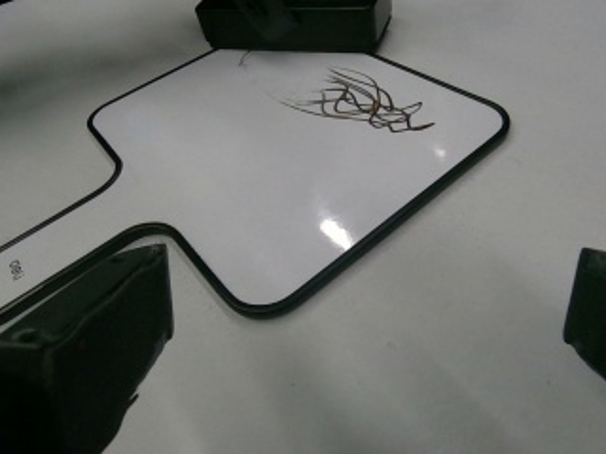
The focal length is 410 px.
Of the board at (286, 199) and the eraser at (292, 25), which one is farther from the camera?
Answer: eraser
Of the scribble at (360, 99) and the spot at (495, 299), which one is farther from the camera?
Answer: scribble at (360, 99)
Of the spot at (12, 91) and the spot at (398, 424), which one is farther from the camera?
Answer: spot at (12, 91)
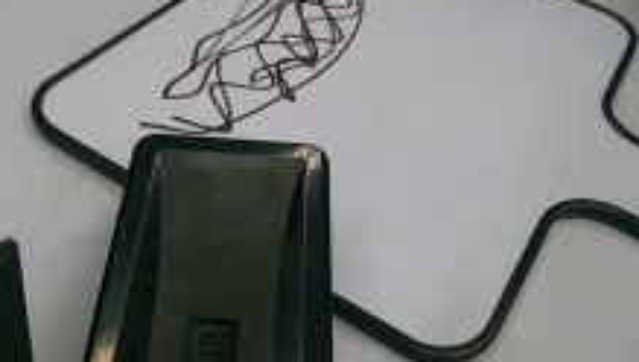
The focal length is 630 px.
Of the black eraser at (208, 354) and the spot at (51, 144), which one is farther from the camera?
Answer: spot at (51, 144)
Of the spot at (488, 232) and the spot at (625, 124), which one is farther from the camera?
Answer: spot at (625, 124)
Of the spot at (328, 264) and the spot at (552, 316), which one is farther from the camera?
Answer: spot at (552, 316)
